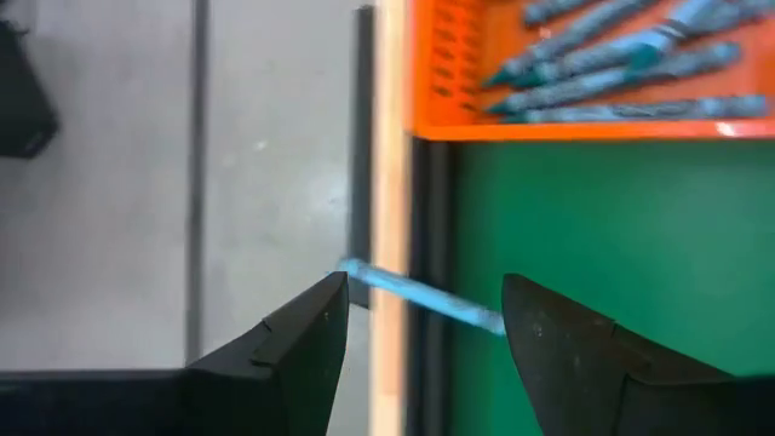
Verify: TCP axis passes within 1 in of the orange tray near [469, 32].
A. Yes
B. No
B.
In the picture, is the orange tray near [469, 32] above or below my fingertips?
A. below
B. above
B.
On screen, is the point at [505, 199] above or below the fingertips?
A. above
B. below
A.
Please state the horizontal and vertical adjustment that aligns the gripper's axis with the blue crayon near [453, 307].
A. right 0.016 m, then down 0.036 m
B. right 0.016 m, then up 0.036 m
A.
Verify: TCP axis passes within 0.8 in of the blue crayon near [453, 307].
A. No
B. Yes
A.
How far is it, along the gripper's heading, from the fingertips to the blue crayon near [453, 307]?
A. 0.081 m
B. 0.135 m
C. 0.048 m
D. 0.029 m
C.
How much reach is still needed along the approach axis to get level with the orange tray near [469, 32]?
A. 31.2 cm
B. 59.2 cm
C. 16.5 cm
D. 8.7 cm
D.
